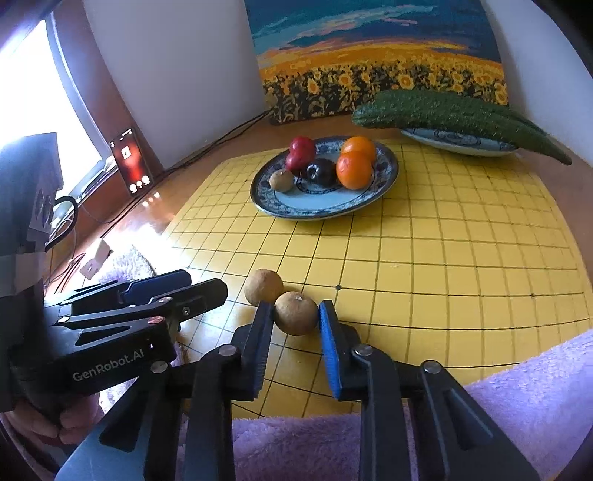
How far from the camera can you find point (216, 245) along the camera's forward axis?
20.7cm

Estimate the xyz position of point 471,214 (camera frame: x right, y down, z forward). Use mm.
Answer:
(140, -28, 145)

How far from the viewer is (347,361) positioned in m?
0.07

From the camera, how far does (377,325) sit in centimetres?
11.9

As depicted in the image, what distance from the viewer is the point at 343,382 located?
0.213 feet

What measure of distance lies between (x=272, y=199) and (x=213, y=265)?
8.3 centimetres

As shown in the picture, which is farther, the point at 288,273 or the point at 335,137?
the point at 335,137

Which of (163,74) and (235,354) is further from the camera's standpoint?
(163,74)

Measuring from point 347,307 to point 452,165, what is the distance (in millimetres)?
192

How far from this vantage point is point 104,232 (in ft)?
1.25

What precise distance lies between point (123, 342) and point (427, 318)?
0.15 meters

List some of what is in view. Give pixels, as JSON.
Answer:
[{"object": "smaller plate", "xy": [456, 143]}]

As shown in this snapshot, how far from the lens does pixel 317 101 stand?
0.36 meters

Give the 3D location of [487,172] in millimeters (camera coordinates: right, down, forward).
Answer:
(199, -80, 168)

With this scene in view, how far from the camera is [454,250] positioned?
0.433 feet

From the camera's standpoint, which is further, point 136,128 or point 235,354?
point 136,128

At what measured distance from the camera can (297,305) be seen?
114mm

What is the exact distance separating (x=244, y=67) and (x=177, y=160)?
28.0cm
